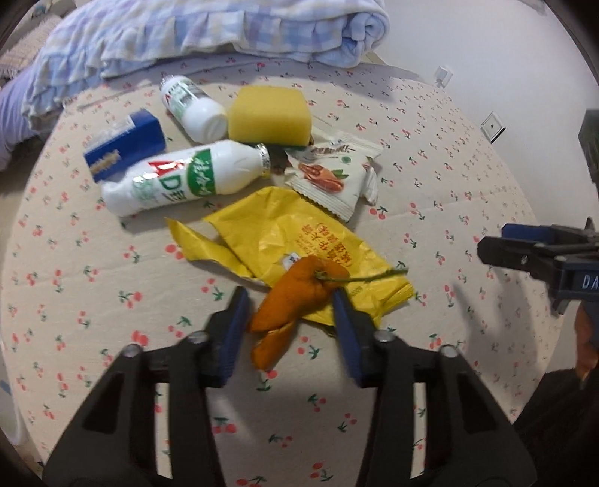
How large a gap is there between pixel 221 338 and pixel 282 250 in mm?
64

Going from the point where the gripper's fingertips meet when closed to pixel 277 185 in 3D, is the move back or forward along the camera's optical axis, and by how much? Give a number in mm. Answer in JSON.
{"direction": "forward", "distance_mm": 39}

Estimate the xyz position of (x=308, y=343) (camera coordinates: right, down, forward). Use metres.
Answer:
(0.011, 0.062, 0.123)

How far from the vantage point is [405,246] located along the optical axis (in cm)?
16.5

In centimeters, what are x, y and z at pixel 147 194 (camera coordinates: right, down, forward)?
(-8.6, -2.5, 11.8)

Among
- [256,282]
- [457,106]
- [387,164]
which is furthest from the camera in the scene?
[457,106]

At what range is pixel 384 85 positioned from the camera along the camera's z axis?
1.007 ft

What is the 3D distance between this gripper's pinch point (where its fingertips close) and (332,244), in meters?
0.039

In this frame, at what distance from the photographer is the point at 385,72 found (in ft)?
1.102

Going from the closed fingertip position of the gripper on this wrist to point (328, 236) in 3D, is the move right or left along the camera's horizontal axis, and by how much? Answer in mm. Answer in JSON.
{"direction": "right", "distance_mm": 23}

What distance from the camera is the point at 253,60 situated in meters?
0.248

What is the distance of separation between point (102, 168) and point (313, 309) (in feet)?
0.506

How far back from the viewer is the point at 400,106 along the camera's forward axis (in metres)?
0.279

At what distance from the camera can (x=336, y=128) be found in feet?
0.715

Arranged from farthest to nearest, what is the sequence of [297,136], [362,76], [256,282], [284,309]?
1. [362,76]
2. [297,136]
3. [256,282]
4. [284,309]

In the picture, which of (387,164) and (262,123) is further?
(387,164)

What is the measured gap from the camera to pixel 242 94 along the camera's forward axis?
16.4 centimetres

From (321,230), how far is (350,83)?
27.8 cm

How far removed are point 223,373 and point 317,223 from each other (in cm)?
9.9

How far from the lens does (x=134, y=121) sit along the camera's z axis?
0.121 metres

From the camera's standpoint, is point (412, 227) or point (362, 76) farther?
point (362, 76)

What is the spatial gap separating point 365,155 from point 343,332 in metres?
0.131

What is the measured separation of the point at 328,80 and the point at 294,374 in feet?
1.113

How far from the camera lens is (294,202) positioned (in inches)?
5.61

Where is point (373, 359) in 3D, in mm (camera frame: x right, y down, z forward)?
(29, 44, 70)

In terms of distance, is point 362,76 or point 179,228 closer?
point 179,228

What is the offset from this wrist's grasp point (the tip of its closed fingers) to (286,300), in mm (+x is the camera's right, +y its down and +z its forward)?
(-2, -3, -22)
